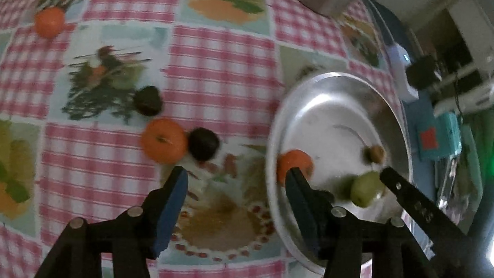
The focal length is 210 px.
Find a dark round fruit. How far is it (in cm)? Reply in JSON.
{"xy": [203, 140], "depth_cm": 16.3}
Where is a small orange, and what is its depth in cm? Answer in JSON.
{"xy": [163, 142], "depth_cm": 14.9}
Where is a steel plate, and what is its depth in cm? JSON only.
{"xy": [333, 115], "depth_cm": 23.3}
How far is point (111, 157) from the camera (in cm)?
15.8
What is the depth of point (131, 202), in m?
0.151
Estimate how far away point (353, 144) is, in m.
0.232
